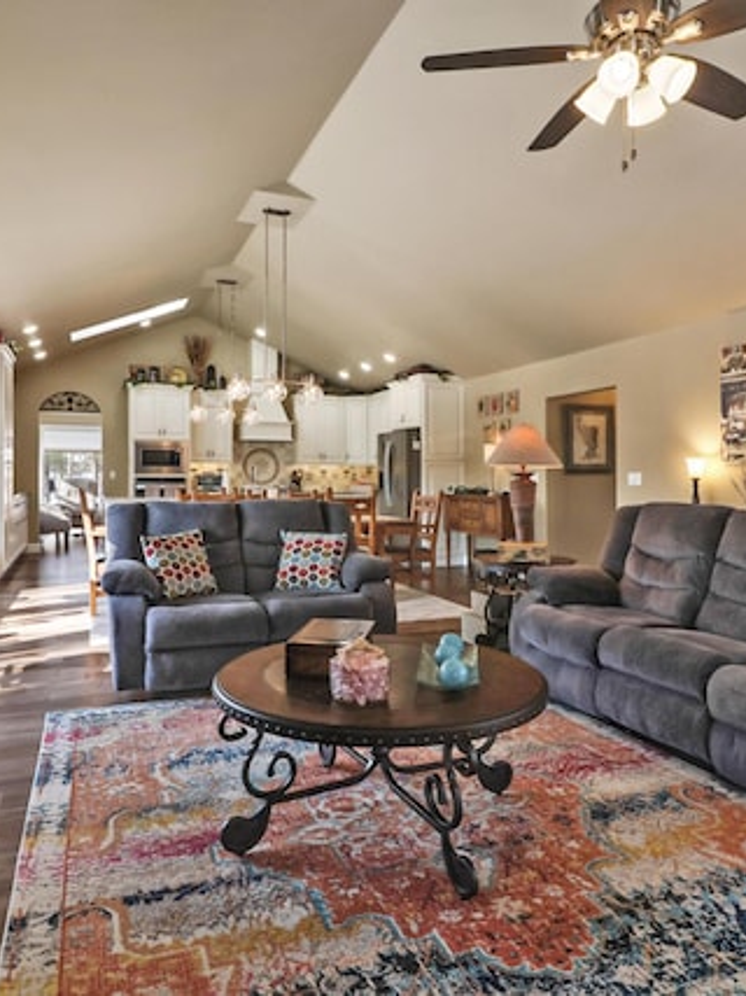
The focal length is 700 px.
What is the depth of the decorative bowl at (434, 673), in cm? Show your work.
Opposite edges: (416, 669), (480, 670)
Physical span ≈ 20.1 cm
Span in pixels = √((480 - 416)² + (670 - 669)²) = 64 px
Distance from the camera = focal length · physical span / span in pixels = 700 · 20.1 / 64 = 219.8 cm
